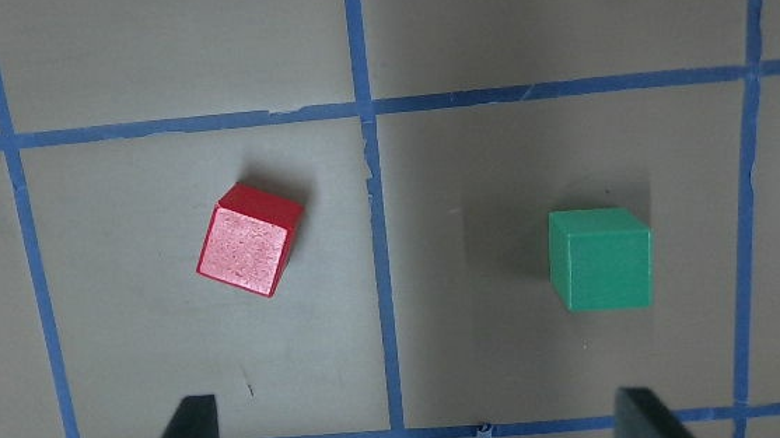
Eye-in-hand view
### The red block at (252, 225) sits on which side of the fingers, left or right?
Left

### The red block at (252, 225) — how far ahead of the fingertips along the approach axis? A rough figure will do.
About 9 in

